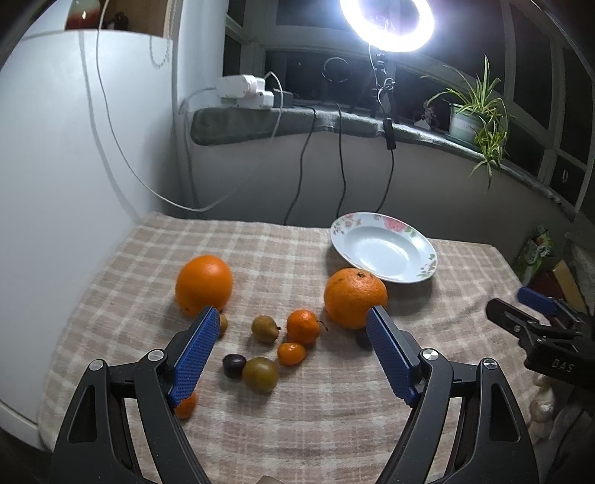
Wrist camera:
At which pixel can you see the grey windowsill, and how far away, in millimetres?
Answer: (260, 123), 427 mm
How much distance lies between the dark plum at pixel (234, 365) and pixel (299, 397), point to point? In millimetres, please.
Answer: 67 mm
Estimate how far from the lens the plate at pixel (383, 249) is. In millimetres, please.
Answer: 357 mm
